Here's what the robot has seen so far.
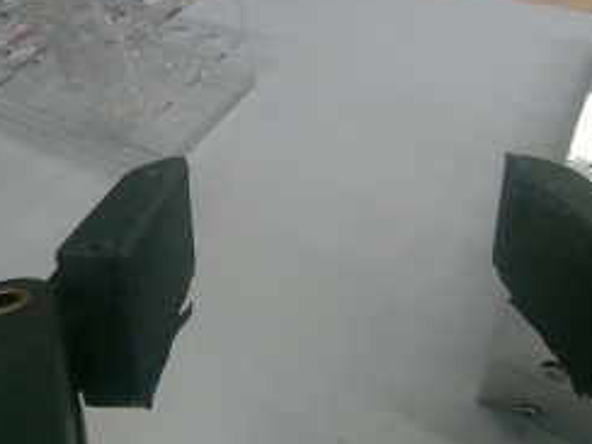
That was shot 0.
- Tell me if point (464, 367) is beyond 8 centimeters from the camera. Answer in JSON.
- {"estimate": true}
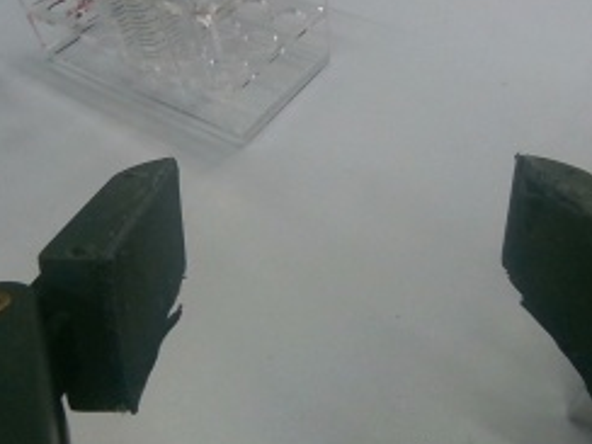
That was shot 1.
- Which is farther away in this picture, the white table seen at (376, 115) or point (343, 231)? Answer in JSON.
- {"estimate": "white table seen at (376, 115)"}
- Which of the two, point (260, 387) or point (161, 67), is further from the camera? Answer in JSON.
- {"estimate": "point (161, 67)"}
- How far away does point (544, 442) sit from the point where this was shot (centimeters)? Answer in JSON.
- {"estimate_cm": 17}
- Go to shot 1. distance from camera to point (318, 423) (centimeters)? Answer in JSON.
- {"estimate_cm": 18}
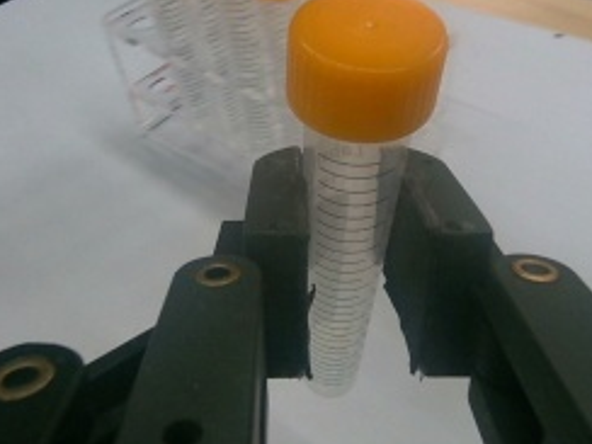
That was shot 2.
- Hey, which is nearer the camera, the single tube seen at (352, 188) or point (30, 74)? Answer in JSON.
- {"estimate": "single tube seen at (352, 188)"}
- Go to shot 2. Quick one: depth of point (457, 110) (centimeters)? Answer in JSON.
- {"estimate_cm": 30}
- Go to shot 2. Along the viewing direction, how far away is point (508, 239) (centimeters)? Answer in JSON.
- {"estimate_cm": 24}
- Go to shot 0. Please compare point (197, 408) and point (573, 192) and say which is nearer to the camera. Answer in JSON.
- {"estimate": "point (573, 192)"}
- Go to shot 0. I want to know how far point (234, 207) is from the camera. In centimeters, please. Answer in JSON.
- {"estimate_cm": 25}
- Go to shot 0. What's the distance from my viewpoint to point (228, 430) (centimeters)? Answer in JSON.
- {"estimate_cm": 18}
